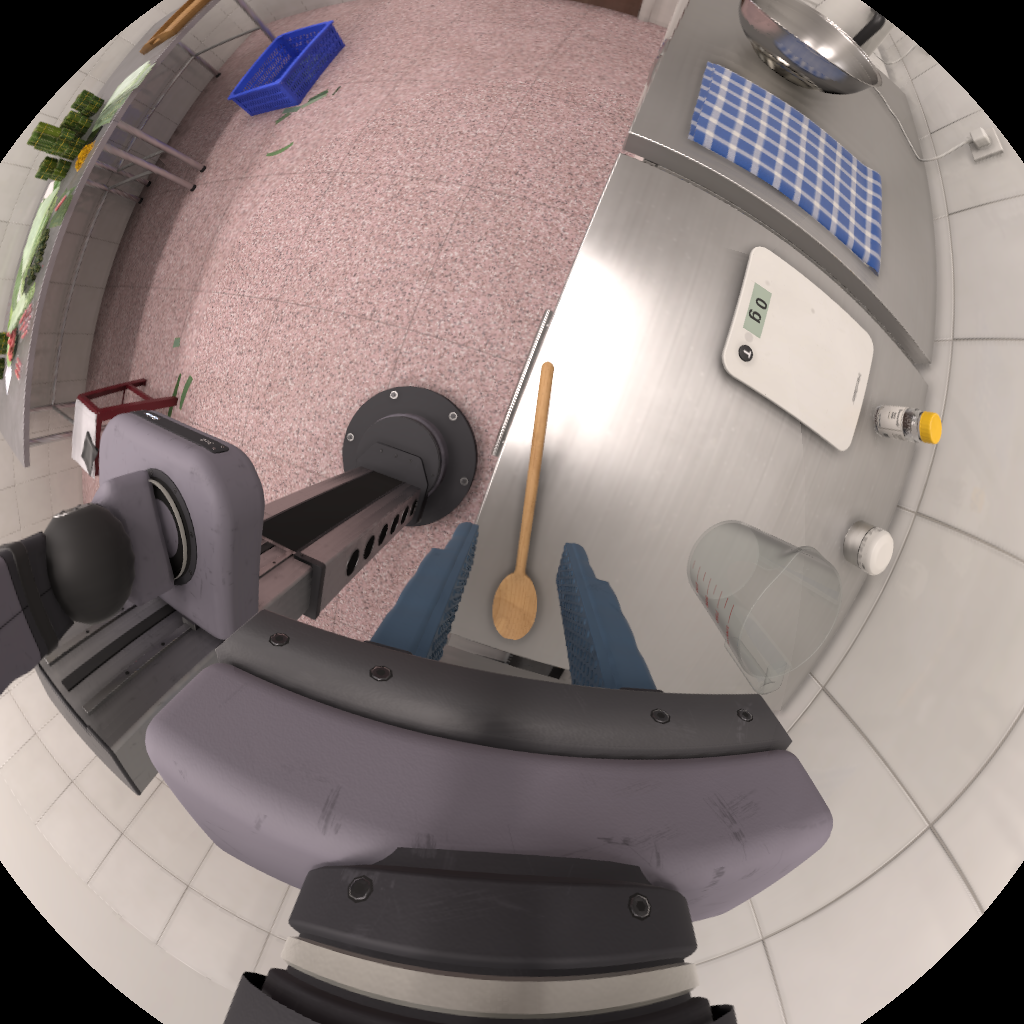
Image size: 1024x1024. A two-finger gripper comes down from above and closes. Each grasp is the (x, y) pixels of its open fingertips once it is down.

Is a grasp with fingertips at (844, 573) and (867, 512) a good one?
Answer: No

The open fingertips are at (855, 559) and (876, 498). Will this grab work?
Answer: No

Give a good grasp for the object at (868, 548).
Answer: [[855, 574], [878, 519]]

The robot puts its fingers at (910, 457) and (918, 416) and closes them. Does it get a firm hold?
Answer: No

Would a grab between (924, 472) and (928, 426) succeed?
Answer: No

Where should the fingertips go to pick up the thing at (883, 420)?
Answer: [[915, 449], [917, 401]]

